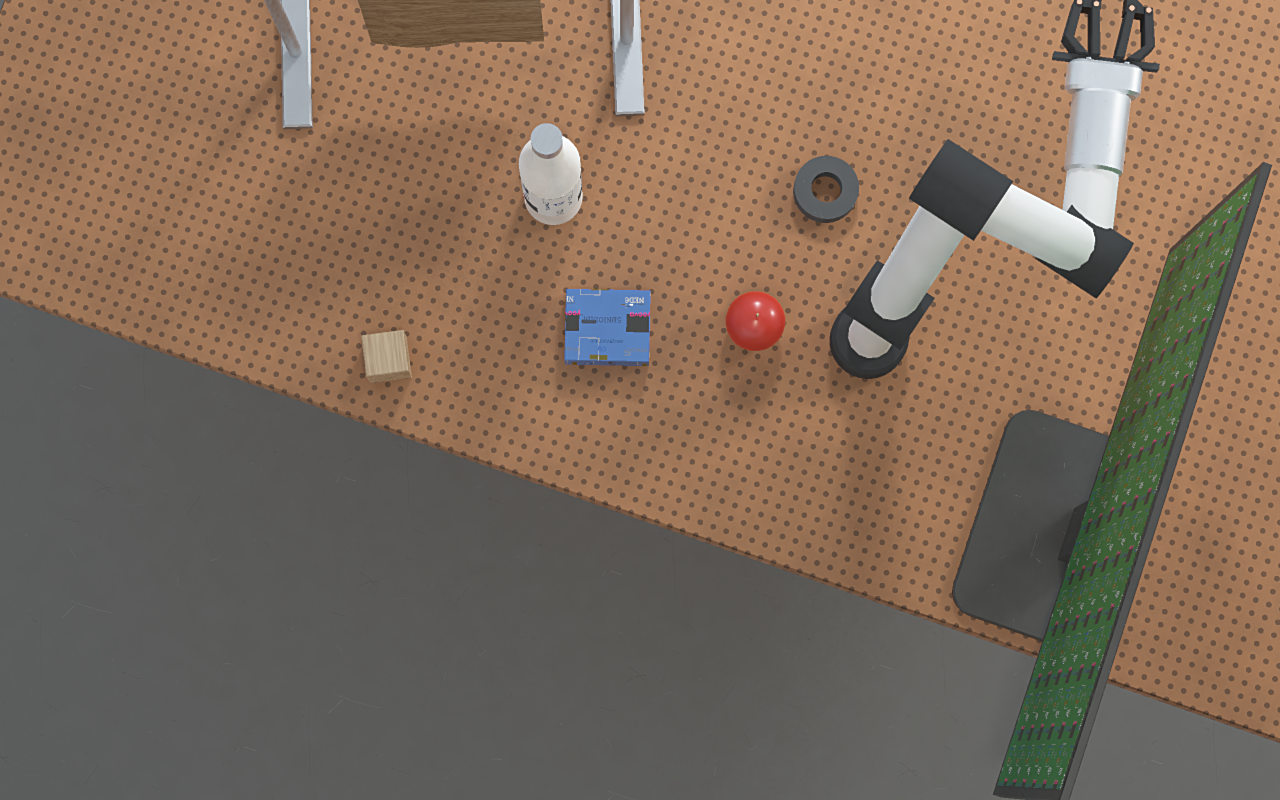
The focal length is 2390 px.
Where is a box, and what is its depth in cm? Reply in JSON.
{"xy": [607, 327], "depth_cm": 241.7}
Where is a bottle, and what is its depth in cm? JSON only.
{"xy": [551, 176], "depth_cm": 229.8}
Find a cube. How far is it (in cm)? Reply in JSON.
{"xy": [386, 356], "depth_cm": 239.5}
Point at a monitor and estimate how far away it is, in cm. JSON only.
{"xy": [1116, 517], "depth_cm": 208.1}
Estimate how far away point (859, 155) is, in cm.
247.4
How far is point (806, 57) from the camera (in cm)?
248.9
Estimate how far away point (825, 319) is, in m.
2.448
